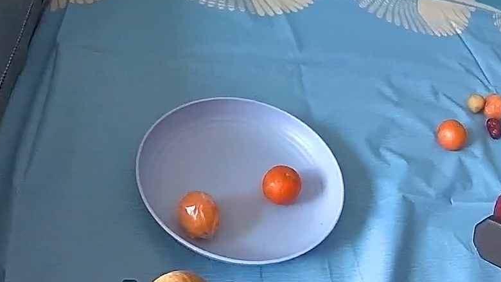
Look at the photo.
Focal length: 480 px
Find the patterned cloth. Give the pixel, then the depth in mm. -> [324, 55], 601 mm
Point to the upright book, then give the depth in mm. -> I don't see any upright book in this image.
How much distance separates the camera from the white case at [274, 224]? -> I'd need a view that shows the white case, and this one doesn't.
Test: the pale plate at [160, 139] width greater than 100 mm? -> Yep
